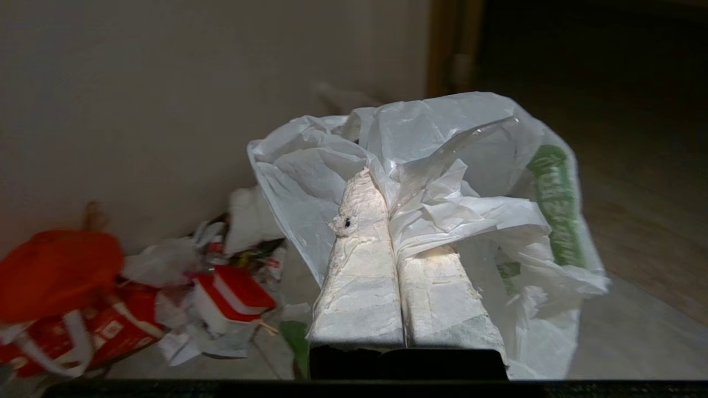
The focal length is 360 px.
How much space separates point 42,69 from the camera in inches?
23.73

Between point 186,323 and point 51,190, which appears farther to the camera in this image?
point 186,323

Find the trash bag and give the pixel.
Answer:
[443,165]

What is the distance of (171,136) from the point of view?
77.4 cm

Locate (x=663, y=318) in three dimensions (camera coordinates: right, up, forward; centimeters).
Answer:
(69.9, -26.5, 80.1)

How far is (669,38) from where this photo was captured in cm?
162.5

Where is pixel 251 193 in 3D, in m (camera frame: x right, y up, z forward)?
(-0.281, 0.020, 0.973)

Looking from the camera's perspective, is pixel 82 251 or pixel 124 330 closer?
pixel 82 251

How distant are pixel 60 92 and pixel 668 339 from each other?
1.311 metres

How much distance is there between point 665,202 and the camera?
3.405 feet

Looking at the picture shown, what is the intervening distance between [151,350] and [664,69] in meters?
2.092

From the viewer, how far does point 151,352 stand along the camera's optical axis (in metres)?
0.844

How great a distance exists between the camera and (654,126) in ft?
4.140

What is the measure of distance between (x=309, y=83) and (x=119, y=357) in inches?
31.06

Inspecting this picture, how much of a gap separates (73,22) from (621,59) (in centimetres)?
192.0

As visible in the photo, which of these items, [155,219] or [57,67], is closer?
[57,67]

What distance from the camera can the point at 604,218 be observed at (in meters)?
1.016

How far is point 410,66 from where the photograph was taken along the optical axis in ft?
3.160
